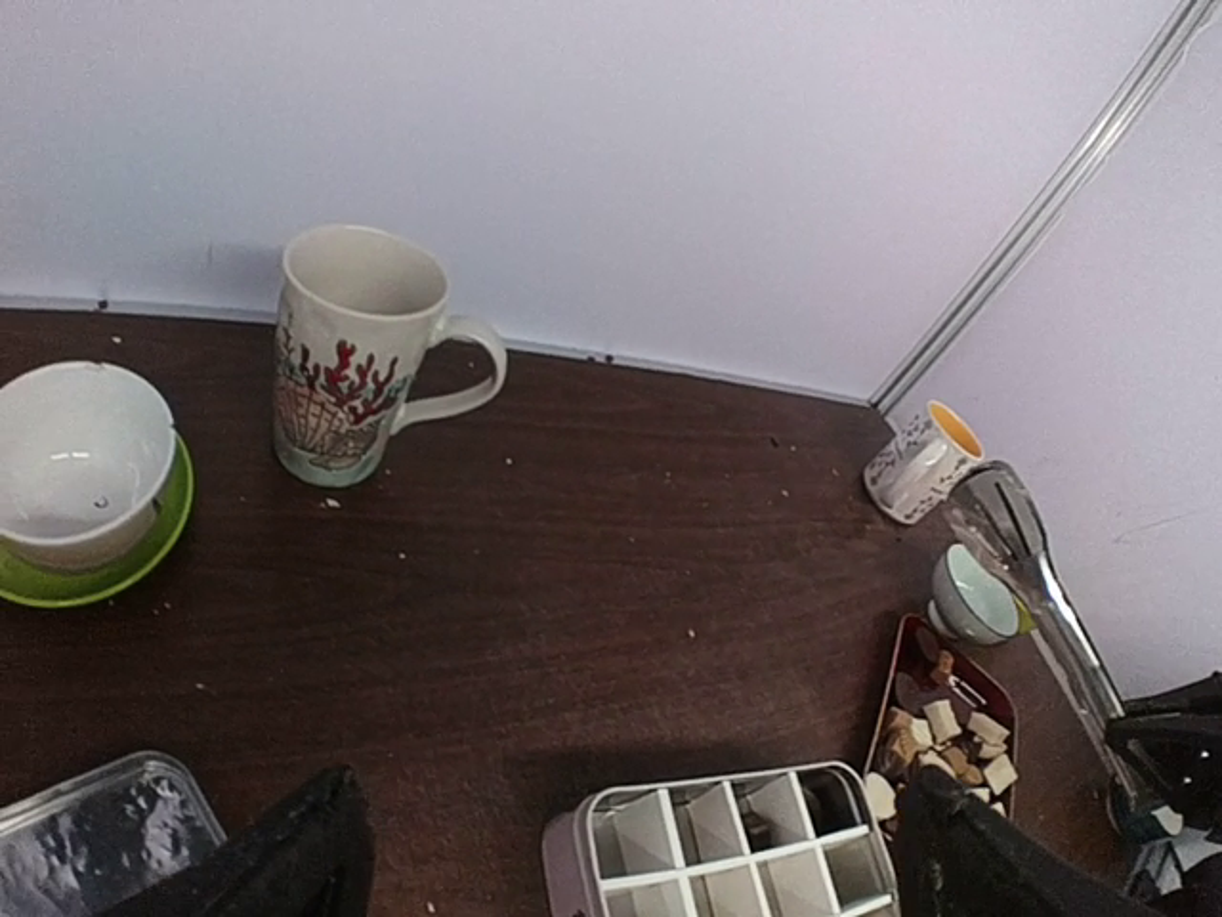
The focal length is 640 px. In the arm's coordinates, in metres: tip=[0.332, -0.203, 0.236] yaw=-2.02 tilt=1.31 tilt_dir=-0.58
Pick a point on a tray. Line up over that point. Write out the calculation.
Tray: pixel (121, 807)
Where the gripper would land: below the image
Error right in the image ≈ -0.138 m
Error up in the image ≈ 0.015 m
Image right, in the arm's axes = (cos(yaw), sin(yaw)) = (cos(-2.02), sin(-2.02)) = (-0.434, -0.901)
Image up, in the arm's axes = (-sin(yaw), cos(yaw)) = (0.901, -0.434)
Move = error right × image right + error up × image up = -0.138 × (-0.434, -0.901) + 0.015 × (0.901, -0.434) = (0.073, 0.118) m
Target = tip + move = (0.332, -0.203) + (0.073, 0.118) = (0.405, -0.085) m
Distance to move = √(0.073² + 0.118²) = 0.139 m
Lined up to begin with (within 0.02 m)? 0.139 ≥ 0.02, so no
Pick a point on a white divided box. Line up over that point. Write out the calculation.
White divided box: pixel (783, 845)
Where the gripper would land: below the image
Error right in the image ≈ 0.191 m
Error up in the image ≈ 0.067 m
Image right, in the arm's axes = (cos(yaw), sin(yaw)) = (cos(-2.02), sin(-2.02)) = (-0.434, -0.901)
Image up, in the arm's axes = (-sin(yaw), cos(yaw)) = (0.901, -0.434)
Move = error right × image right + error up × image up = 0.191 × (-0.434, -0.901) + 0.067 × (0.901, -0.434) = (-0.023, -0.201) m
Target = tip + move = (0.332, -0.203) + (-0.023, -0.201) = (0.309, -0.404) m
Distance to move = √((-0.023)² + (-0.201)²) = 0.202 m
Lined up to begin with (within 0.02 m)? 0.202 ≥ 0.02, so no
